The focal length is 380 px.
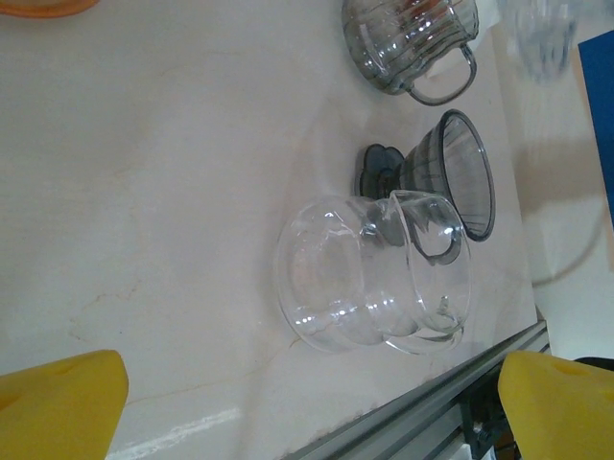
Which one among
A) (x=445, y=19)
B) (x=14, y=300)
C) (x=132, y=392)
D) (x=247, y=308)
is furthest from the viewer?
(x=445, y=19)

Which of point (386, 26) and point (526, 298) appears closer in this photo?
point (386, 26)

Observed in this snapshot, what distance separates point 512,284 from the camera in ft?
1.962

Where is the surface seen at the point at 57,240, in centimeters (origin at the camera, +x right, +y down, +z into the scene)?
(-10.7, 0.5, 15.9)

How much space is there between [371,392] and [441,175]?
0.176 metres

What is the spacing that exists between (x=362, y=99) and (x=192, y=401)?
28.6 cm

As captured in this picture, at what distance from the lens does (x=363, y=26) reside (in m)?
0.321

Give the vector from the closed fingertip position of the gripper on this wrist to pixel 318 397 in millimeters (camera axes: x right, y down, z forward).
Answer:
(6, 79, 161)

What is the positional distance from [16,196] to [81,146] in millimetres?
35

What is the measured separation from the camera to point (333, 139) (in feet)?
1.020

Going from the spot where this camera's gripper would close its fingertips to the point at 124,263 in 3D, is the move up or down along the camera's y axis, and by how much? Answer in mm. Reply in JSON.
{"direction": "up", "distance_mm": 19}

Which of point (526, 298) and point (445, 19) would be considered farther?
point (526, 298)

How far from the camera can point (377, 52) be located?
12.88 inches

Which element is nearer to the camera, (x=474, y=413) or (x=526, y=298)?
(x=474, y=413)

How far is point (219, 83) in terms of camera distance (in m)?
0.235

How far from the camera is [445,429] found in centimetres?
37.5

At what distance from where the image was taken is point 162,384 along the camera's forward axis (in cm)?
18.2

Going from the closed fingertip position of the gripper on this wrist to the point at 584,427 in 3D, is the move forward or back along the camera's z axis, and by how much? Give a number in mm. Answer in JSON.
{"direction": "back", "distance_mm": 27}

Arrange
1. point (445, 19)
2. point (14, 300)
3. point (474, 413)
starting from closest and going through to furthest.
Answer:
point (14, 300), point (445, 19), point (474, 413)

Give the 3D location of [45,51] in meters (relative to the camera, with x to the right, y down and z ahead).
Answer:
(-0.117, -0.080, 0.167)

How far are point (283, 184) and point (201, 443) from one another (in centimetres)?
16.2

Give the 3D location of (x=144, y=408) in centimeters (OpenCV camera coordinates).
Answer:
(-7.6, 8.4, 17.4)

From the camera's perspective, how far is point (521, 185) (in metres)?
0.738

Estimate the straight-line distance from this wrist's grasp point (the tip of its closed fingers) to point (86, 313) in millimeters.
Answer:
120

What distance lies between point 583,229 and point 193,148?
0.722 metres

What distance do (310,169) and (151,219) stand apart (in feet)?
0.429

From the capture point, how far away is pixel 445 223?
0.201 meters
